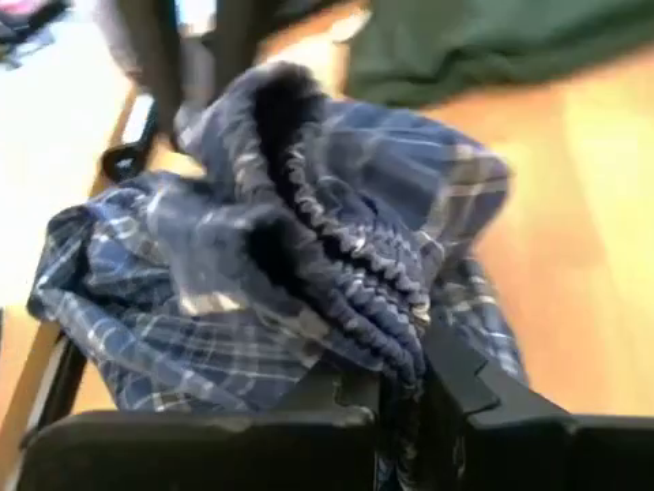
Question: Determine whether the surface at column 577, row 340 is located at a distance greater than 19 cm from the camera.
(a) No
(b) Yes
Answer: (b)

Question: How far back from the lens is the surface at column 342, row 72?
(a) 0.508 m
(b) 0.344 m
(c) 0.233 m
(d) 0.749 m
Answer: (a)

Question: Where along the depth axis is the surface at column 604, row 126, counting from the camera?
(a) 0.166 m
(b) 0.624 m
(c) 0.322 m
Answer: (c)

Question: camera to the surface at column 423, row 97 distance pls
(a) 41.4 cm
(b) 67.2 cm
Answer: (a)

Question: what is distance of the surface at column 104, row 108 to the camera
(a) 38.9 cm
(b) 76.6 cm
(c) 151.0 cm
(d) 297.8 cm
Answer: (b)

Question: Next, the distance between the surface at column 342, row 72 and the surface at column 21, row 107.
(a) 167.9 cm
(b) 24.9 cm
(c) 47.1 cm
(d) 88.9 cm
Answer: (d)

